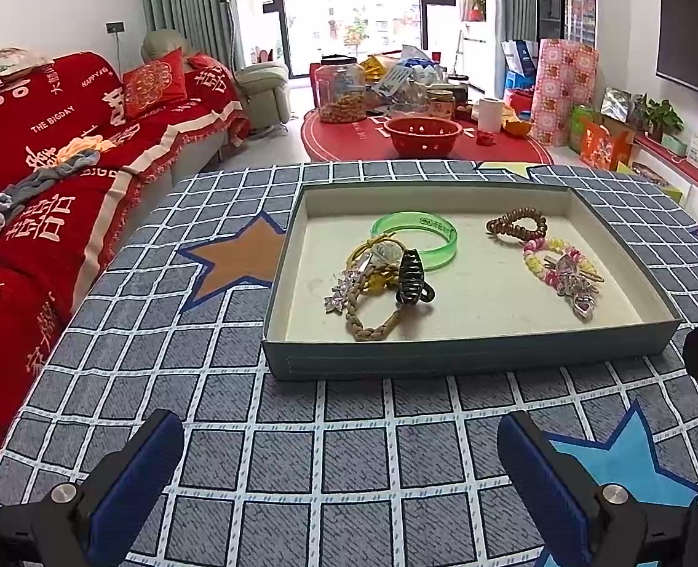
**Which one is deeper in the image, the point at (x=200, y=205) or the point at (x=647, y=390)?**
the point at (x=200, y=205)

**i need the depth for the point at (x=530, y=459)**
8.2 cm

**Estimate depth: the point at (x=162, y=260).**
34.8 cm

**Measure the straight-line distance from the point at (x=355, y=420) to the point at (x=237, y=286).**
15.9 cm

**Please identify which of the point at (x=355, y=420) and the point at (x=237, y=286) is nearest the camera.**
the point at (x=355, y=420)

